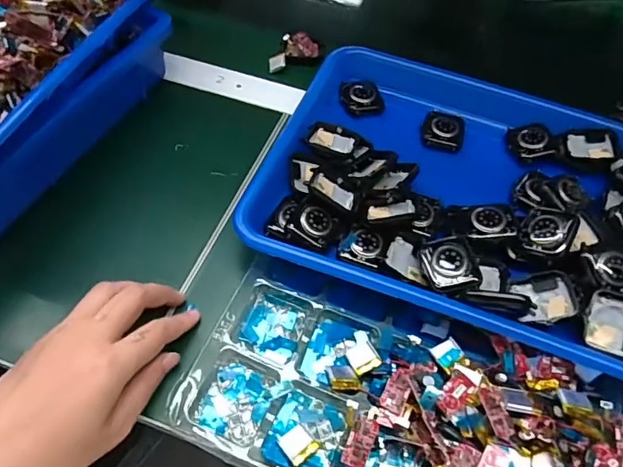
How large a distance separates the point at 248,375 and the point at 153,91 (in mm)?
302

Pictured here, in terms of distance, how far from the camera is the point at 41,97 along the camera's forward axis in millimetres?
336

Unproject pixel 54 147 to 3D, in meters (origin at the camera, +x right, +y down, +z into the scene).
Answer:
(-0.203, -0.068, 0.380)

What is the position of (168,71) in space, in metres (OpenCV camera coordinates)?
(-0.144, -0.164, 0.487)

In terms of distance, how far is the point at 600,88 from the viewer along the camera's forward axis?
1909mm

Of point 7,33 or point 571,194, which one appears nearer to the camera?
point 7,33

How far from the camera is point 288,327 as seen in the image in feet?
1.124

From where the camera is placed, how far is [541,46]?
6.269 ft

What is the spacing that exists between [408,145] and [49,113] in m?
0.289

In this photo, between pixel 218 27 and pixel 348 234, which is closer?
pixel 348 234

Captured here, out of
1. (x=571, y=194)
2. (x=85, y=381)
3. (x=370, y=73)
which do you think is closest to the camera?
(x=85, y=381)

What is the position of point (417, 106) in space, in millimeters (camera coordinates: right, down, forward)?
(100, -120, 454)

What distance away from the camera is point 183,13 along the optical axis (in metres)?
1.561

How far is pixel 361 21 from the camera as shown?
179.6 cm

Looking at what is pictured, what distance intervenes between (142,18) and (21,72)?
5.14 inches

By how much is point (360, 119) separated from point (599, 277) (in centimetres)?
23.1

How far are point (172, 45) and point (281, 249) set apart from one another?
1.489m

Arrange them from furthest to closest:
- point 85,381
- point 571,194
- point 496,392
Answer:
point 571,194, point 496,392, point 85,381

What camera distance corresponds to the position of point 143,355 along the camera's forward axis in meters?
0.284

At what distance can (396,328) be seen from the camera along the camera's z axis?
0.337m

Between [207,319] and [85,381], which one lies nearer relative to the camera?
[85,381]

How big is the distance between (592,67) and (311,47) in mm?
1803

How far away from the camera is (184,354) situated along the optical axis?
0.322 meters
